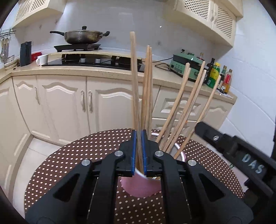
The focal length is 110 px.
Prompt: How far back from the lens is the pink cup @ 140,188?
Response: 11.6 cm

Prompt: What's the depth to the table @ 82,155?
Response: 19.8 cm

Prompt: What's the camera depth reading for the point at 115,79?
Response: 52.1 cm

